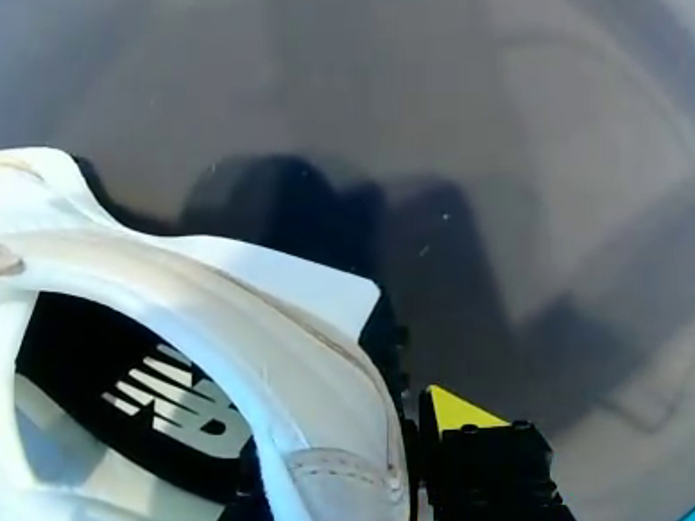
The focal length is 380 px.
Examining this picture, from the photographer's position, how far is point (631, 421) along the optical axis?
19.4 centimetres

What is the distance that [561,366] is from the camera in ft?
0.60

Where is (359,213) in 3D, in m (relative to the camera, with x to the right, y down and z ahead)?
(0.005, -0.021, 0.169)

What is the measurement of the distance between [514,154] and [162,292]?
0.17 metres

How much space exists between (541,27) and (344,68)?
0.408ft

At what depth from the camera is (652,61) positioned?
18.1 centimetres

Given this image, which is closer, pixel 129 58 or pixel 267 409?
pixel 267 409

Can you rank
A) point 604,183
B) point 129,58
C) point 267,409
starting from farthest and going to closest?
1. point 604,183
2. point 129,58
3. point 267,409

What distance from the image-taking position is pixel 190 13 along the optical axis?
0.15m

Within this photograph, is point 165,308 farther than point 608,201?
No

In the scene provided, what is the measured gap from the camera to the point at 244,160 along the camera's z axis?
163 millimetres

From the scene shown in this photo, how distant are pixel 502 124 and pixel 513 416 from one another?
158 millimetres

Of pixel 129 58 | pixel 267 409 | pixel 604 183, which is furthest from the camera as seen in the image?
pixel 604 183

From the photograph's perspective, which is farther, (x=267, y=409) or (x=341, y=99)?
(x=341, y=99)

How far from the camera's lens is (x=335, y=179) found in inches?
6.57

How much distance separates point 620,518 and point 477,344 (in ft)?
0.80

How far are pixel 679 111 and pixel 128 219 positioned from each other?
364mm

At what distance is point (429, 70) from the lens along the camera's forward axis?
0.17m

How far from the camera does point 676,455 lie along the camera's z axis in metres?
0.20

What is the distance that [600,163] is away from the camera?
18.0 centimetres

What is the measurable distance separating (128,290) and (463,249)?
14.4cm

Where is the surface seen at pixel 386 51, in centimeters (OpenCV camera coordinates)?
(1.6, -10.2, 16.5)

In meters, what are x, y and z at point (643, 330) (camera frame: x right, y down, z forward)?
(0.191, 0.049, 0.190)
